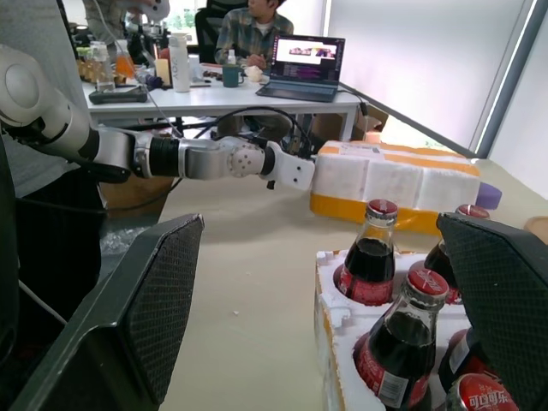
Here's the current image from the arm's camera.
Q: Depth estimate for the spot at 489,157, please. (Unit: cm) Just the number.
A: 111.6
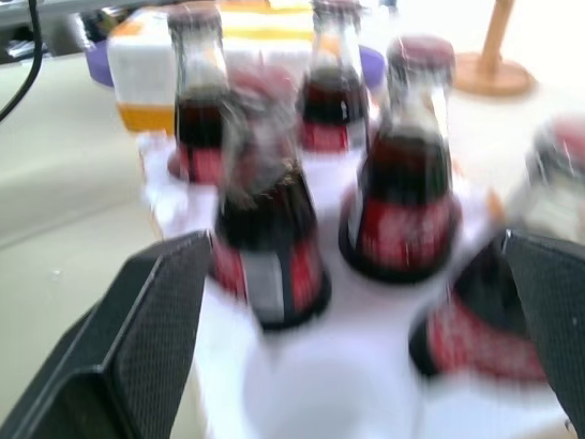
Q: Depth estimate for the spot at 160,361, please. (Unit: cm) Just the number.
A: 7.0
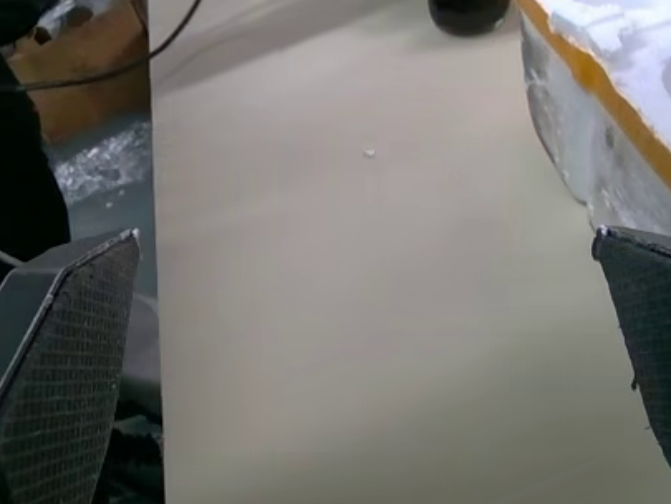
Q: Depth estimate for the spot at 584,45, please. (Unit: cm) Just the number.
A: 26.9
